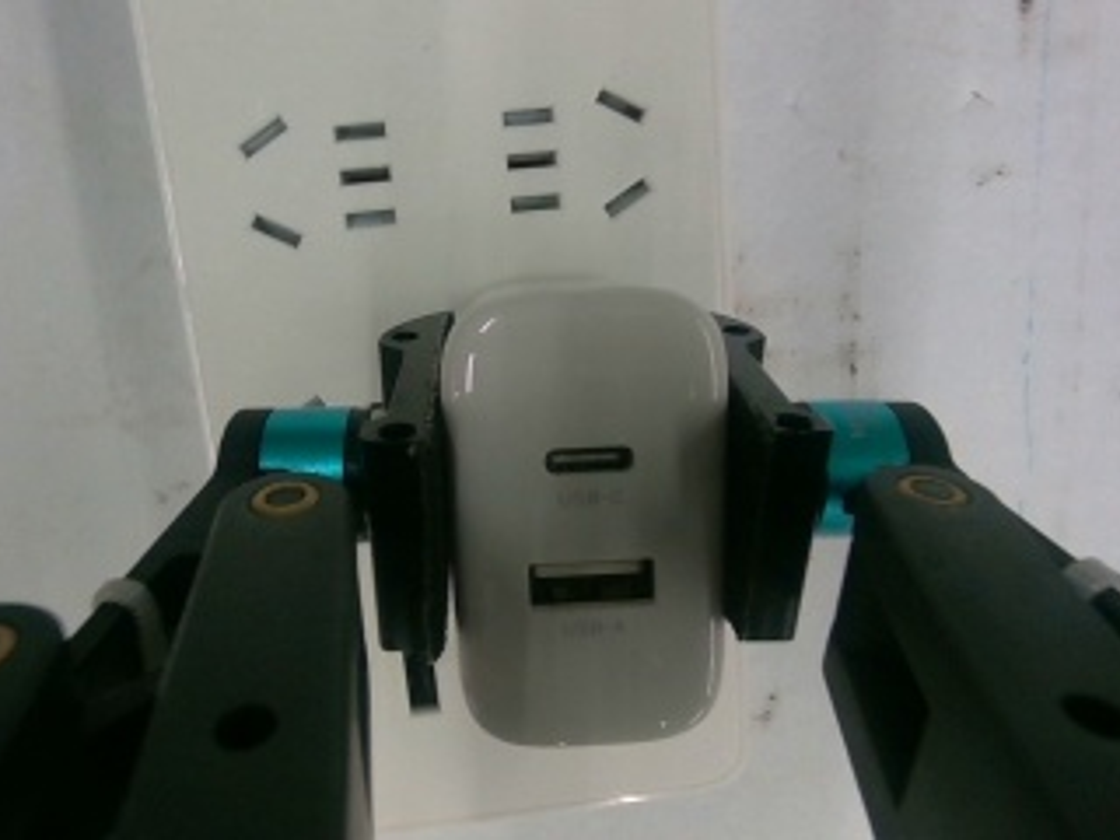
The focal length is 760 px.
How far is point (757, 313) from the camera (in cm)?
15.3
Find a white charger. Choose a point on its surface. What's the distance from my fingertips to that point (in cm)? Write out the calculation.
Where the fingertips would meet: at (563, 463), depth ≈ 11.2 cm
White charger: at (582, 365), depth ≈ 8.5 cm
Ahead = object depth − fingertip depth = 8.5 − 11.2 = -2.7 cm
Right of the fingertips ≈ 0.0 cm
Down from the fingertips ≈ -1.2 cm
Distance = √(ahead² + right² + down²) = √((-2.7)² + 0.0² + (-1.2)²) = 3.0 cm
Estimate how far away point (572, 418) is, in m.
0.085
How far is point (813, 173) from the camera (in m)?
0.149
